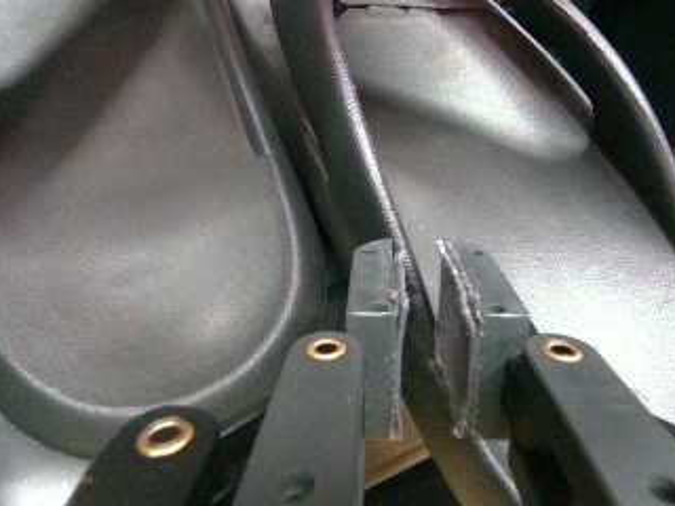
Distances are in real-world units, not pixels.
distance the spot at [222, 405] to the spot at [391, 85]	4 inches.
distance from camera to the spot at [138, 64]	6 inches.
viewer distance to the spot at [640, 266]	5 inches.
